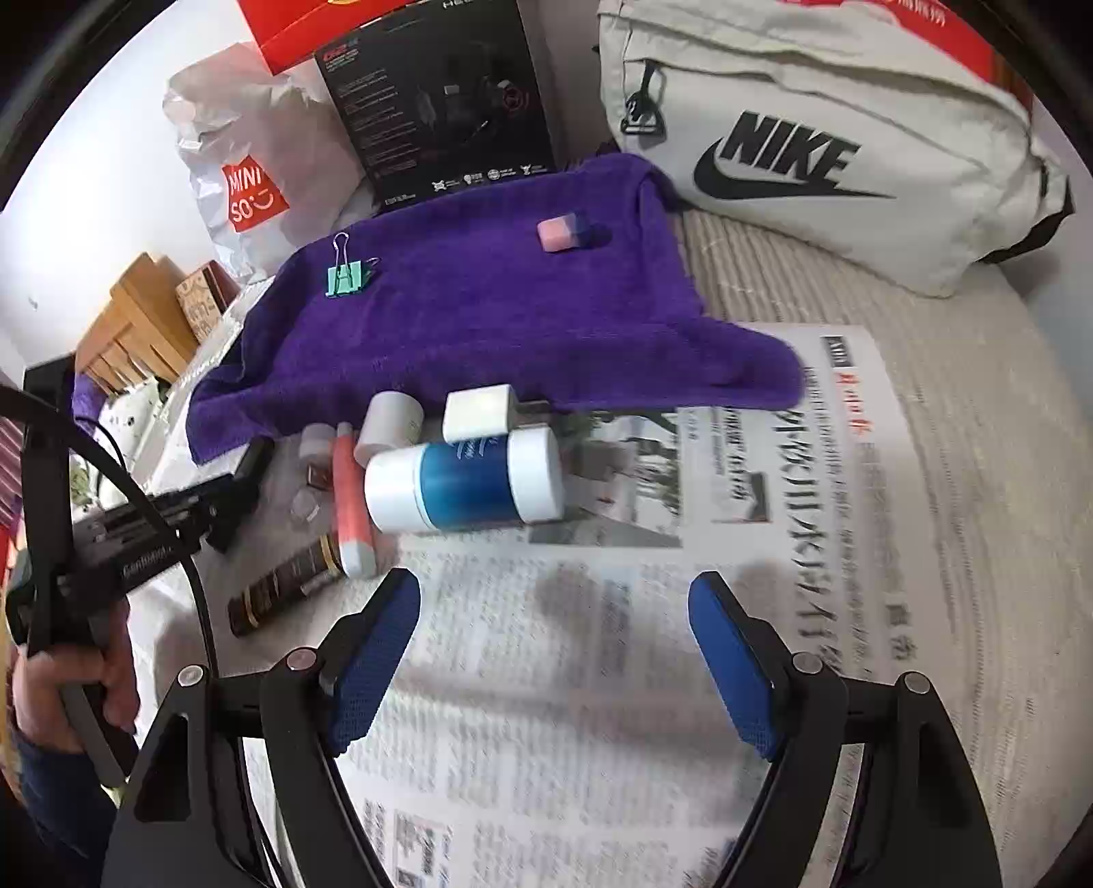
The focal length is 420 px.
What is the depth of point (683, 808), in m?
0.10
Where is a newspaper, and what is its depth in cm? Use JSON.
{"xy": [615, 683], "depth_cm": 12.9}
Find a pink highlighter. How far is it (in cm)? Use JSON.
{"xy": [350, 505], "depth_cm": 17.5}
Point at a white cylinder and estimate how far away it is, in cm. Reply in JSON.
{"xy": [387, 426], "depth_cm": 18.1}
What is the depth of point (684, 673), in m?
0.13
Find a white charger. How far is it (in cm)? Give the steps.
Location: (476, 411)
Opposite edges: (443, 419), (515, 408)
Size in pixels = sqrt((515 - 443)**2 + (419 - 408)**2) = 73 px
Real size ~ 3.2 cm
Distance from the camera = focal length * real size / size in pixels = 420 * 3.2 / 73 = 18.4 cm
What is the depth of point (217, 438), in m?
0.23
